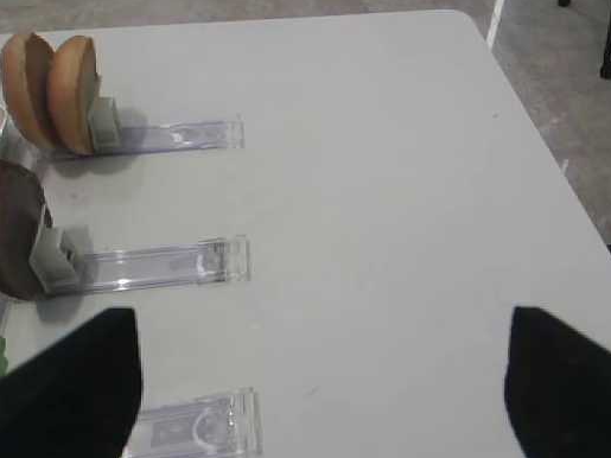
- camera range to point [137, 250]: 0.440 m.
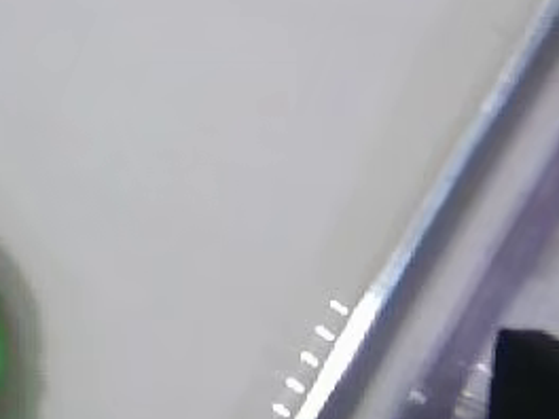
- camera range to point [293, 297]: 0.309 m.
